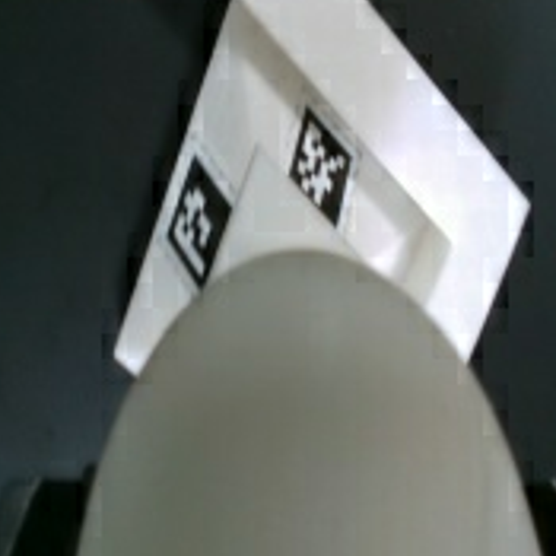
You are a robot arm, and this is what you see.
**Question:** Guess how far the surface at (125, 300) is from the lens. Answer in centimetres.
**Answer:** Around 19.1 cm

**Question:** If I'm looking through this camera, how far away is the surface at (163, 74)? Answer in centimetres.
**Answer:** Around 17.8 cm

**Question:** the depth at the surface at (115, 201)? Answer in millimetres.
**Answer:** Around 184 mm

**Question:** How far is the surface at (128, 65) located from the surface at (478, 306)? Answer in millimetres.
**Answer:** Around 131 mm

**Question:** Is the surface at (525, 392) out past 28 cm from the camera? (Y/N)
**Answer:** N

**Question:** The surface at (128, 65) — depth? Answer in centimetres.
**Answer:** Around 17.6 cm

